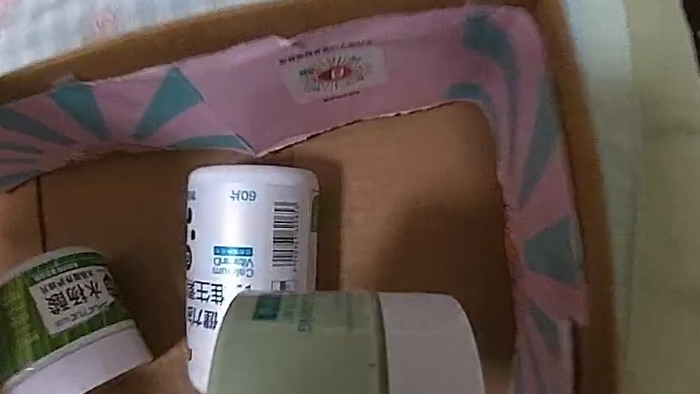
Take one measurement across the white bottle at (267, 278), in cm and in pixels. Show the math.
Actual size: about 4.5 cm
Edges: (185, 278), (315, 278)
Size in the image = 315 - 185 = 130 px
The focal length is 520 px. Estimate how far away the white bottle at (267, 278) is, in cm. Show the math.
Distance = focal length * actual size / size in the image = 520 * 4.5 / 130 = 18.0 cm
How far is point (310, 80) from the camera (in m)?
0.144
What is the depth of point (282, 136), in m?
0.185
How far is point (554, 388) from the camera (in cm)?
13.2
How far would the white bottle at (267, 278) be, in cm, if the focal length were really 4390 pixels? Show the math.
Distance = focal length * actual size / size in the image = 4390 * 4.5 / 130 = 152.0 cm
